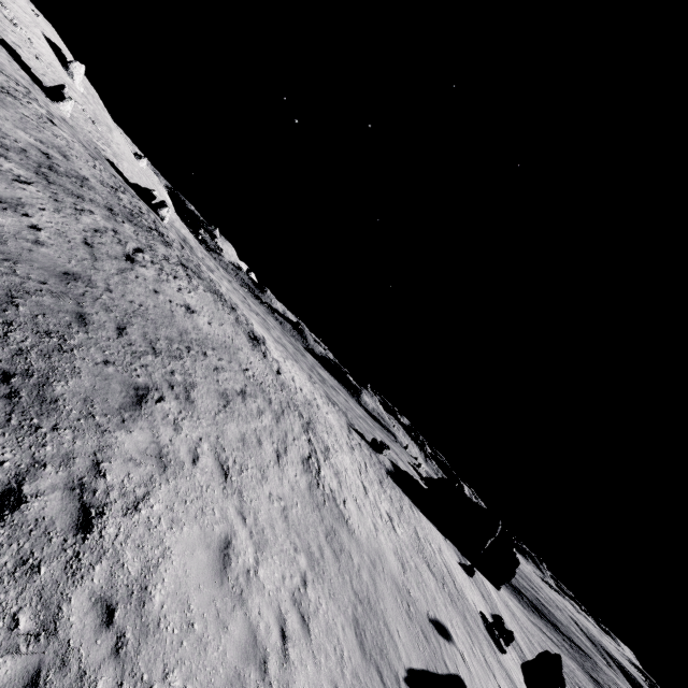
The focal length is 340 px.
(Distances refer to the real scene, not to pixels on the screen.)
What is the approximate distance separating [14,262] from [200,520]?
729cm

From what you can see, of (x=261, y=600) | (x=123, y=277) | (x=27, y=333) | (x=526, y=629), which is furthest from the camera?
(x=526, y=629)

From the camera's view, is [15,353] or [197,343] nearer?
[15,353]

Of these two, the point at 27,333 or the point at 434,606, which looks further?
the point at 434,606

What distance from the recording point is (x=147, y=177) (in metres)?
77.6

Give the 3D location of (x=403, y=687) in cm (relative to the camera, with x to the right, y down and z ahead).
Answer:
(181, 1042, 1044)

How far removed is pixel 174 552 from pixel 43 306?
608cm

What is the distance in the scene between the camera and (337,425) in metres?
29.6

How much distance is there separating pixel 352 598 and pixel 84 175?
2286 cm

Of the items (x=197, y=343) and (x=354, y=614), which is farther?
(x=197, y=343)

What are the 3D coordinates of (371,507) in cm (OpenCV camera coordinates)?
(162, 972, 2039)

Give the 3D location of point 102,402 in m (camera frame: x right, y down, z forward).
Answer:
(-5.03, 1.22, 7.18)

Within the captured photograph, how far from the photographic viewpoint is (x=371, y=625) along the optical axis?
11.2 m

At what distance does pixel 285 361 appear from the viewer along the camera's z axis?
30172 mm

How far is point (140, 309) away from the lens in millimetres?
11516

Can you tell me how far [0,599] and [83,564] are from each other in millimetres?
999

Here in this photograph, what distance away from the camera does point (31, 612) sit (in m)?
4.06

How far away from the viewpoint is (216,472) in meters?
8.97

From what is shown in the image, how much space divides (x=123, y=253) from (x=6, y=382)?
9624 mm

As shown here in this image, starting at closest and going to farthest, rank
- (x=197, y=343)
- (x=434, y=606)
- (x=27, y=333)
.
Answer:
(x=27, y=333)
(x=197, y=343)
(x=434, y=606)

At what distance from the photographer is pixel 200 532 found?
7117mm

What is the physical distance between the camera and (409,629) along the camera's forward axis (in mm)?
13727

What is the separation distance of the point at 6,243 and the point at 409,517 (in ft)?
96.4
